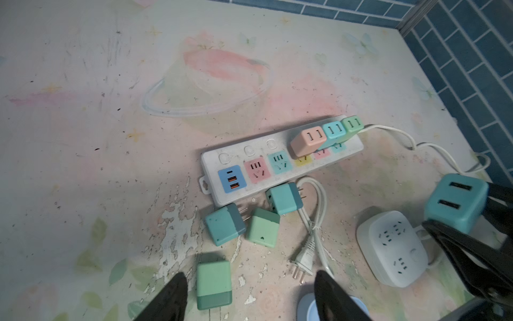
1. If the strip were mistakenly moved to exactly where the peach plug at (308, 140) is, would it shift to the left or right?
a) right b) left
a
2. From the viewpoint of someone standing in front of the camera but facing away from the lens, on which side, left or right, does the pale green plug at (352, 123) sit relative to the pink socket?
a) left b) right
b
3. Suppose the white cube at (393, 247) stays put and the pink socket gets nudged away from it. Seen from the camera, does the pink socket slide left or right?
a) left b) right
a
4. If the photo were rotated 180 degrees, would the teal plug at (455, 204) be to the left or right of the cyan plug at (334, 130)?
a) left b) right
a
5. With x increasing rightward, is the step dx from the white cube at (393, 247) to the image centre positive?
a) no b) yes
a
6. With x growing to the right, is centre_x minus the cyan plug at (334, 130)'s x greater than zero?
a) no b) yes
a
